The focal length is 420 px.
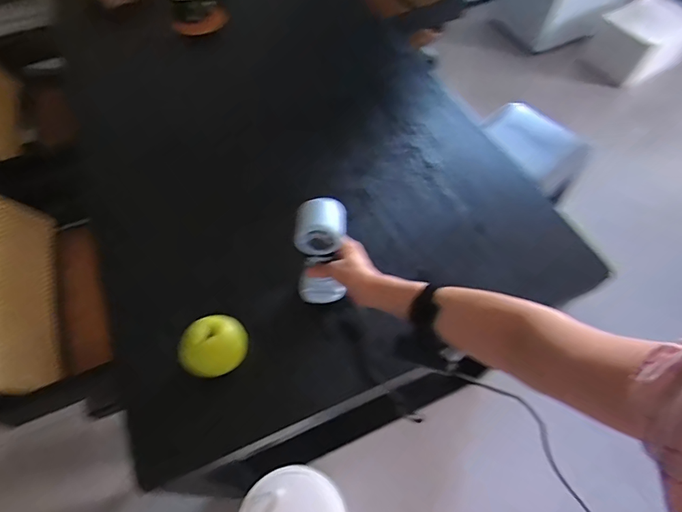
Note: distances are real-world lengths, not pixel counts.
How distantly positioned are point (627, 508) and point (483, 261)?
38.0cm

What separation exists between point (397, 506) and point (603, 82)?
6.273 feet

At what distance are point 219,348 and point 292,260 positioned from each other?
19.8cm

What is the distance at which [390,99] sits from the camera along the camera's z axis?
89.7cm

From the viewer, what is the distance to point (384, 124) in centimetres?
87.2

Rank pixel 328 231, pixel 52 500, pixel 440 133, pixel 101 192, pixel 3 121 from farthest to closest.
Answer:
pixel 52 500
pixel 3 121
pixel 440 133
pixel 101 192
pixel 328 231

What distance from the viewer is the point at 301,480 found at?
3.019 ft

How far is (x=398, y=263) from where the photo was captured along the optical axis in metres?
0.740

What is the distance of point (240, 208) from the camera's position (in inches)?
27.59

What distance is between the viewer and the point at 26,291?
2.563ft

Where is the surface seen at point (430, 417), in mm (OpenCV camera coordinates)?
(236, 427, 1136)

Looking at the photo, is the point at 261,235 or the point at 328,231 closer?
the point at 328,231

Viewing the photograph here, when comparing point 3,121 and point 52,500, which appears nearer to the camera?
point 3,121

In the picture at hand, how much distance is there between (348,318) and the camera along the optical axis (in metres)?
0.699

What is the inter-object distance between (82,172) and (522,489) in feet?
3.912

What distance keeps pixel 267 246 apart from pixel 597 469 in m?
0.559

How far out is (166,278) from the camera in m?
0.735

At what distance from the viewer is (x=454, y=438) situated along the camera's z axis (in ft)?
3.673

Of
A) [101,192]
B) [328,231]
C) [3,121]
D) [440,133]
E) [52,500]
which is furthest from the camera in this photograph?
[52,500]

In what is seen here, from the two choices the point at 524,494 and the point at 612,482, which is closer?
the point at 612,482

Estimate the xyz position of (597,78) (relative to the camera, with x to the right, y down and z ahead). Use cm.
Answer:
(110.4, -76.8, 188.3)

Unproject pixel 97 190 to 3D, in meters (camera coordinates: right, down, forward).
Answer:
(-0.409, -0.110, 0.691)

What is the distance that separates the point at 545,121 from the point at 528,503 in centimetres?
101.0
